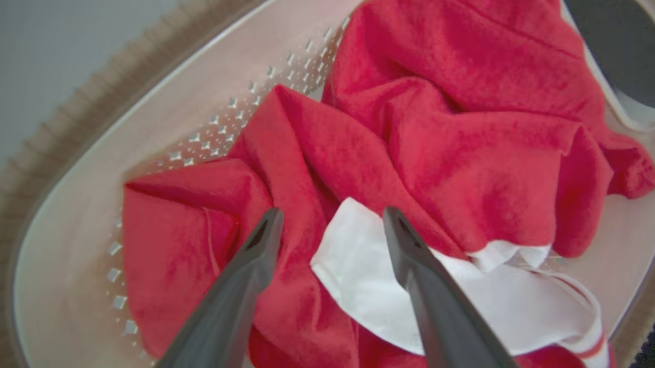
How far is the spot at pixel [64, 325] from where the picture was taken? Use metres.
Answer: Around 0.088 metres.
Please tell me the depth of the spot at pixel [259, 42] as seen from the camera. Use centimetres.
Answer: It's about 10.5 centimetres away.
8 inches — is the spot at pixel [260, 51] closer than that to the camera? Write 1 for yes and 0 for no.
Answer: 1
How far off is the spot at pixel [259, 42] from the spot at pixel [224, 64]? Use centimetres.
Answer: I get 1.8 centimetres.
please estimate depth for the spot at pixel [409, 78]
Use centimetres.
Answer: Close to 11.8 centimetres.
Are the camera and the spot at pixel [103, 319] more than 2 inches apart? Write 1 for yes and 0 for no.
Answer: 1
